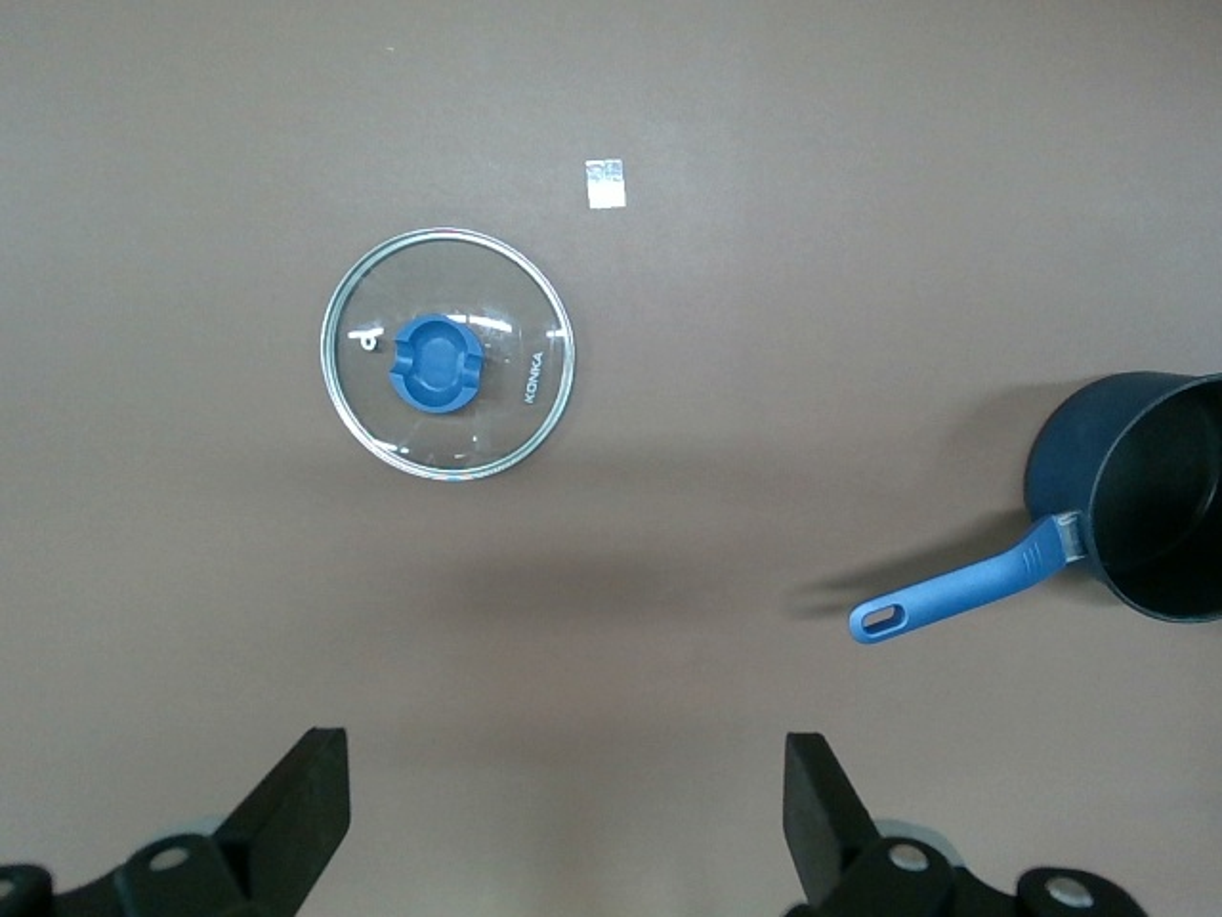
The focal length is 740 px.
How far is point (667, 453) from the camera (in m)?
0.536
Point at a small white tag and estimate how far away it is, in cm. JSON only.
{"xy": [604, 172], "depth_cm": 49.3}
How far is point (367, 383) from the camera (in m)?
0.510
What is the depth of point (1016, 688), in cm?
59.3
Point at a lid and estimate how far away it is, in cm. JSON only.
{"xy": [447, 333], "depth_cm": 46.3}
